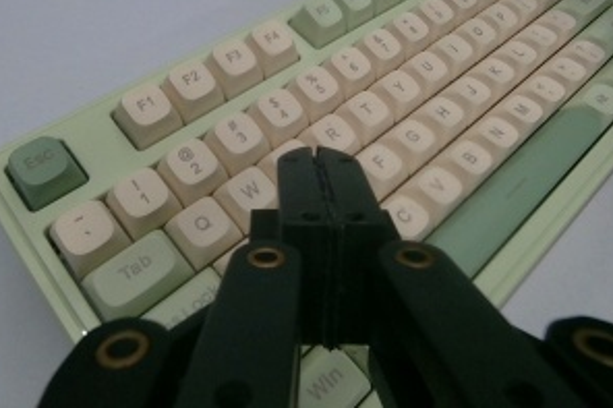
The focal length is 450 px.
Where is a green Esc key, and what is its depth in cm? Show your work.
Pixel: (46, 175)
Opposite edges: (15, 186), (70, 153)
Size in pixels = √((70 − 15)² + (186 − 153)²) = 64 px
Physical size ≈ 1.9 cm
Distance from the camera = focal length × physical size ÷ size in pixels = 450 × 1.9 ÷ 64 = 13.4 cm
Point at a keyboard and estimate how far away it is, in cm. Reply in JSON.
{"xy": [481, 65], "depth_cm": 19.1}
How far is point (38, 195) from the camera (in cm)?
13.6
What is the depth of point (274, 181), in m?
0.148
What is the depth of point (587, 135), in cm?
17.5
